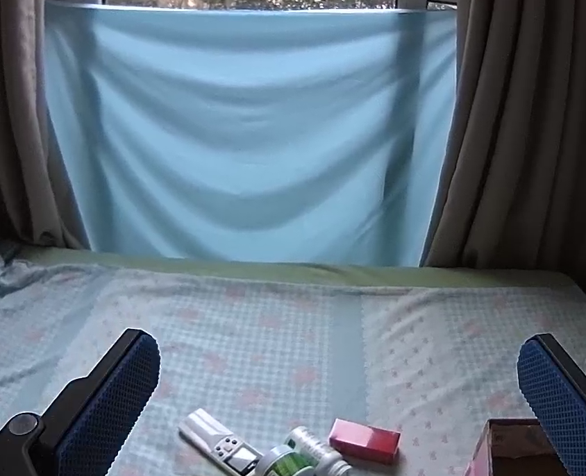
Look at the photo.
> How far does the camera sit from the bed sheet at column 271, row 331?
approx. 86.4 centimetres
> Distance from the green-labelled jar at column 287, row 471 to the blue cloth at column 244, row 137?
approx. 88.3 centimetres
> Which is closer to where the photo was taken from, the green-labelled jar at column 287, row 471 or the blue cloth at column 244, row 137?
the green-labelled jar
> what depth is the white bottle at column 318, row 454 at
approx. 57.2 centimetres
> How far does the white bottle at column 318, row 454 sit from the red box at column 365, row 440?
approx. 7.7 centimetres
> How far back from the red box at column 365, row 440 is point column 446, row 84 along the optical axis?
approx. 44.0 centimetres
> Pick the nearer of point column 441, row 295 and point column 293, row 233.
point column 441, row 295
